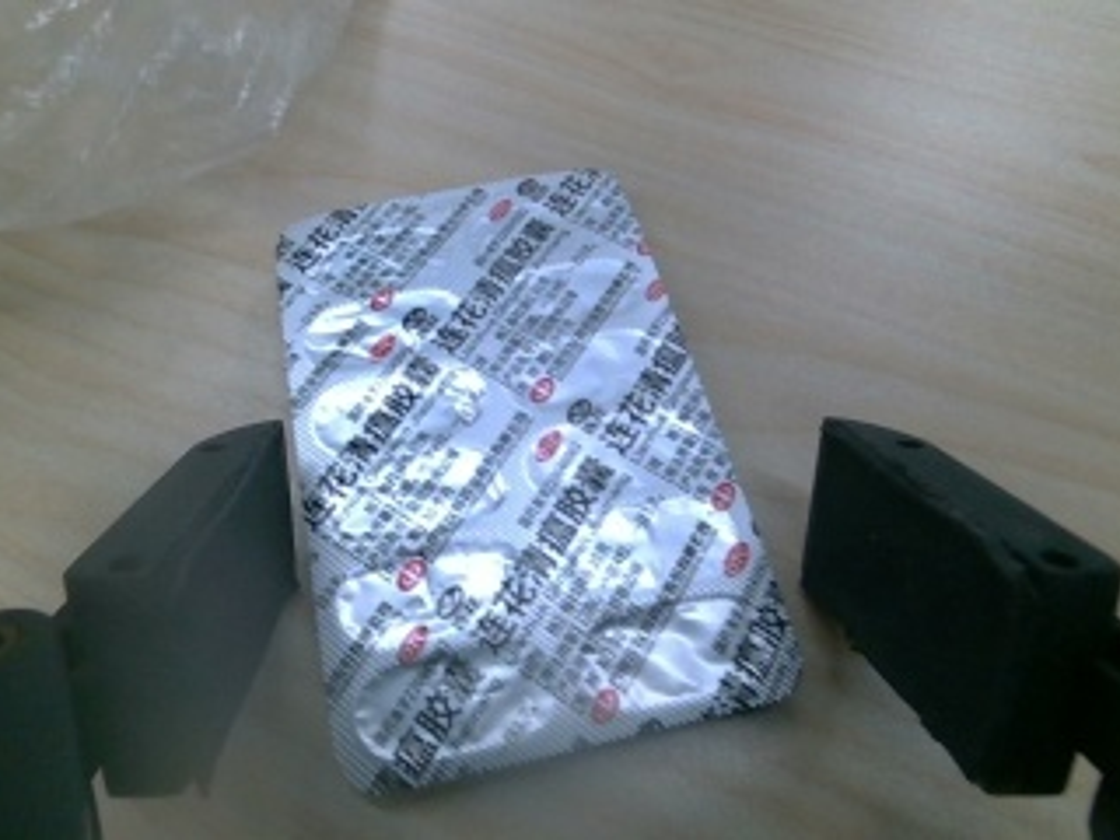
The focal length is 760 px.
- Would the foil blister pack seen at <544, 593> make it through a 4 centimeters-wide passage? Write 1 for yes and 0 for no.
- 0
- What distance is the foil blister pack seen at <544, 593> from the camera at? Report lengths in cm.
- About 9.5 centimeters
